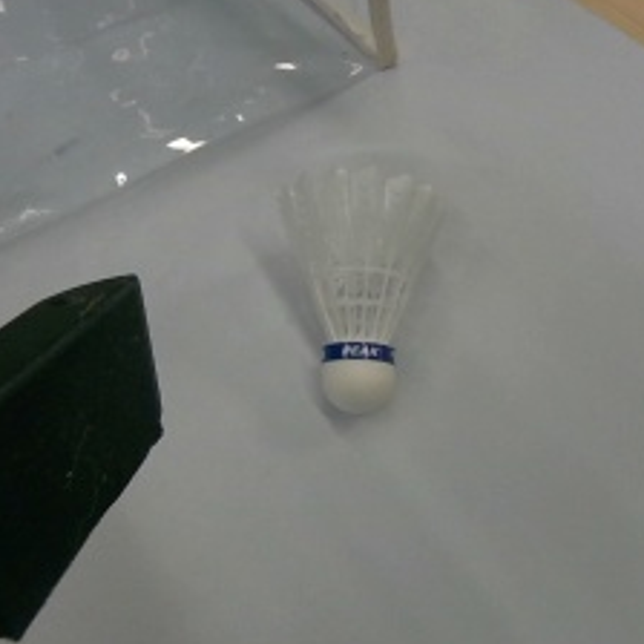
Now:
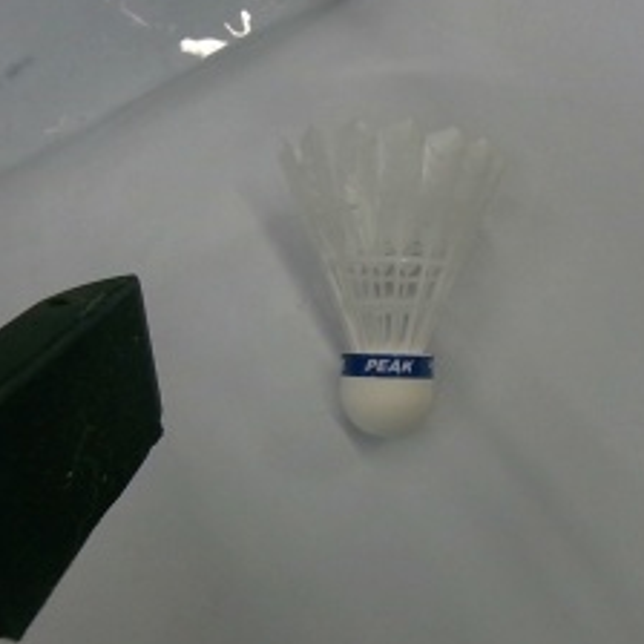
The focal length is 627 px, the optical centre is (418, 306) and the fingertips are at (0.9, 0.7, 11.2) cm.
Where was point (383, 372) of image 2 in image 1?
[355, 355]
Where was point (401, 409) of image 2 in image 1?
[370, 388]
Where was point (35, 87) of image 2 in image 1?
[77, 161]
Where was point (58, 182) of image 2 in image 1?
[94, 230]
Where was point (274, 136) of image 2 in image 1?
[269, 197]
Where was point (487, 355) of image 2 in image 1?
[439, 357]
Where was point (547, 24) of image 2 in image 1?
[482, 117]
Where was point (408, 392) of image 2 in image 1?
[375, 372]
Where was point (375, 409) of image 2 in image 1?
[349, 388]
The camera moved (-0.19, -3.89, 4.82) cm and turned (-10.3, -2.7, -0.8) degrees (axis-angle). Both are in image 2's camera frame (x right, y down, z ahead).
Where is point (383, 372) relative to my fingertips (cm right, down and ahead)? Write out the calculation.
In image 1: (355, 355)
Lens distortion: small
Corrected for the turn = (355, 355) rotated by (10.3, 2.7, 0.8) degrees = (385, 241)
Disparity in y = 241 - 372 = -131 px
Pixels from centre = 241 - 306 = -65 px
Depth = (focal length * move down - pixels from centre * move ahead) / disparity = (627 * (-3.89) - (-65) * 4.82) / (-131) = (-2439.03 - (-313.3)) / (-131) = -2125.73 / (-131) = 16.2 cm
Right of the camera = (x - centre x) * depth / focal length = (383 - 418) * 16.2 / 627 = -0.9 cm
Down from the camera = (y - centre y) * depth / focal length = (372 - 306) * 16.2 / 627 = 1.7 cm
From the fingertips = (right, down, depth) - fingertips = (-0.9, 1.7, 16.2) - (0.9, 0.7, 11.2) = (-1.8, 1.0, 5.0) cm
If I closed now, would that point be between the fingertips? no
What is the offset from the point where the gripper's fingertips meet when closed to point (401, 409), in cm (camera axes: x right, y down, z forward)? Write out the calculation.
In image 1: (370, 388)
Lens distortion: small
Corrected for the turn = (370, 388) rotated by (10.3, 2.7, 0.8) degrees = (400, 274)
Disparity in y = 274 - 409 = -135 px
Pixels from centre = 274 - 306 = -32 px
Depth = (focal length * move down - pixels from centre * move ahead) / disparity = (627 * (-3.89) - (-32) * 4.82) / (-135) = (-2439.03 - (-154.24)) / (-135) = -2284.79 / (-135) = 16.9 cm
Right of the camera = (x - centre x) * depth / focal length = (401 - 418) * 16.9 / 627 = -0.5 cm
Down from the camera = (y - centre y) * depth / focal length = (409 - 306) * 16.9 / 627 = 2.8 cm
From the fingertips = (right, down, depth) - fingertips = (-0.5, 2.8, 16.9) - (0.9, 0.7, 11.2) = (-1.4, 2.1, 5.7) cm
If I closed now, would that point be between the fingertips? no
